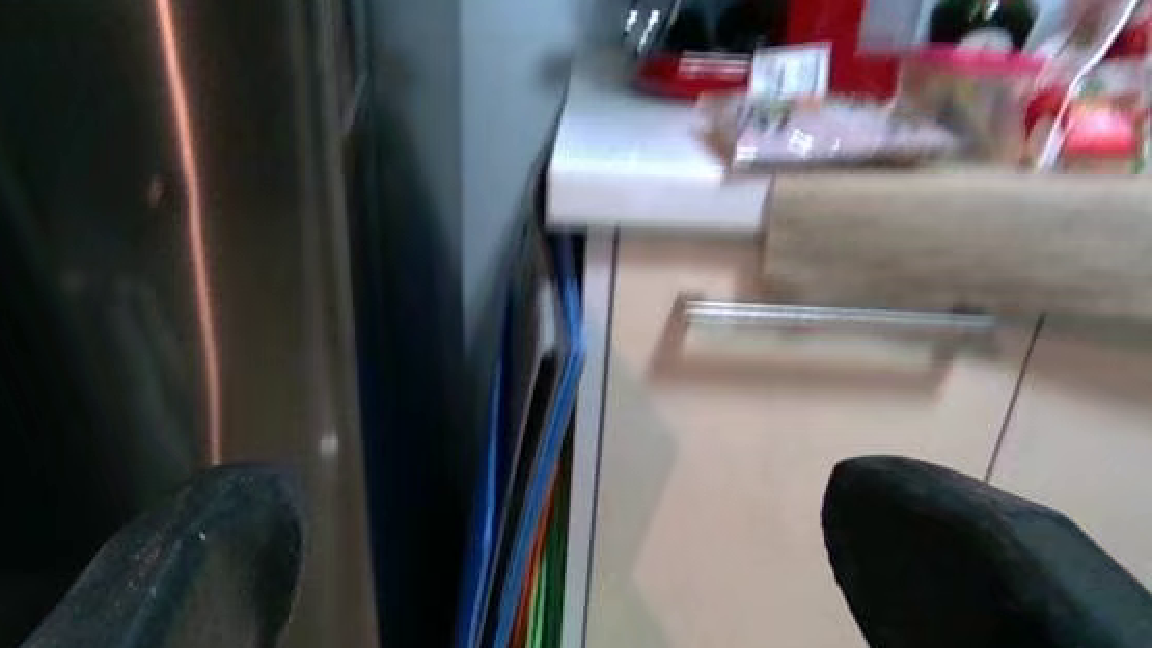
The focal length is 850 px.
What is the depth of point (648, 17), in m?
0.852
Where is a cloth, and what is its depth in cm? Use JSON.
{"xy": [1001, 241], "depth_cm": 51.4}
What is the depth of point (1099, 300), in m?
0.522
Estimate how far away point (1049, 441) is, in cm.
60.0
